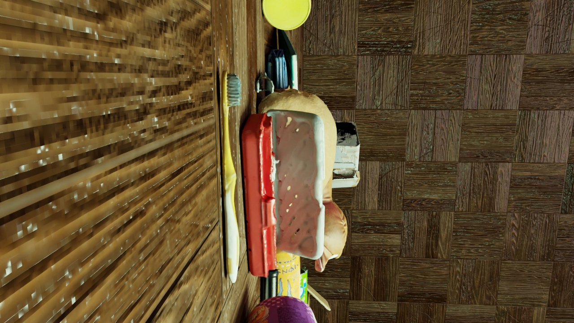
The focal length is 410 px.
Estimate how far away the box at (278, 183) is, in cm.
50.6
